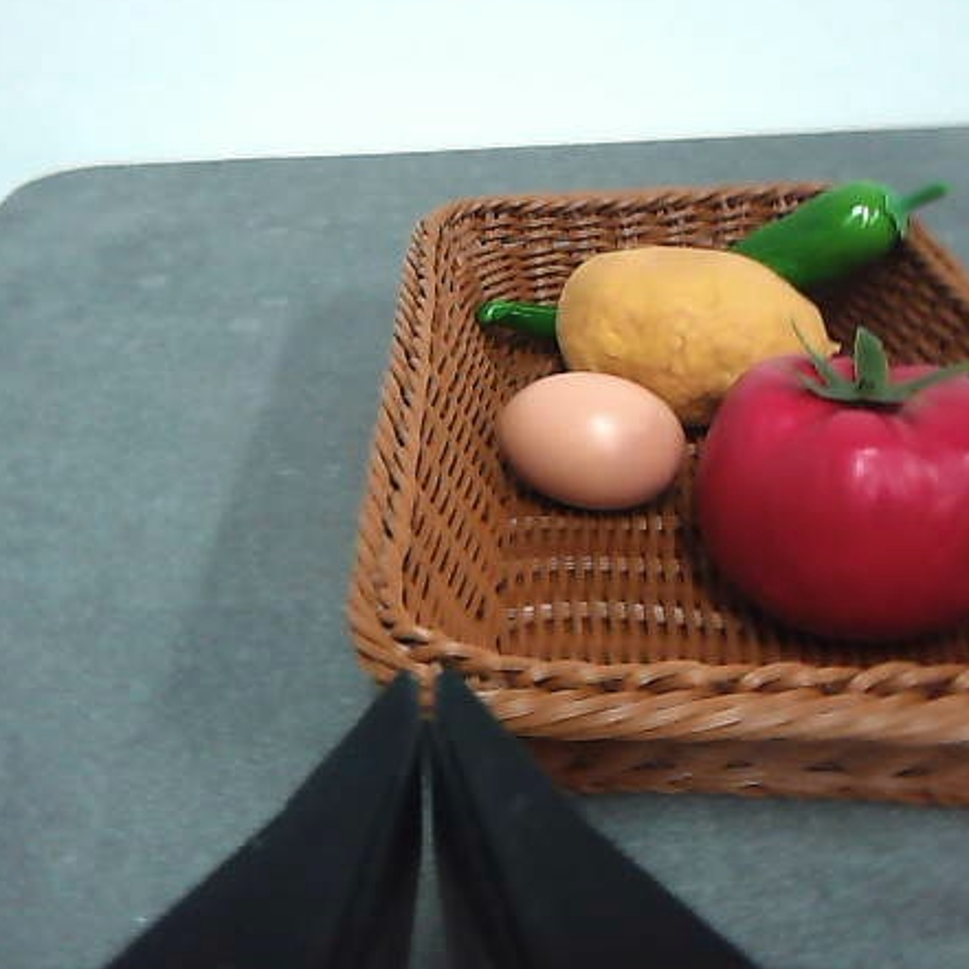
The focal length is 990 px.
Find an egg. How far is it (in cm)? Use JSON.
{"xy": [589, 436], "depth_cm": 30.7}
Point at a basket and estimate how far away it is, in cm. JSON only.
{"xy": [455, 594], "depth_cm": 26.8}
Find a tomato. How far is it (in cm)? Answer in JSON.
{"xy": [869, 493], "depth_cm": 23.5}
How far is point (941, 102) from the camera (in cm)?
69.2
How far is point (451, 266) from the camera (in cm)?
40.5
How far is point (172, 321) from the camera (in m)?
0.493
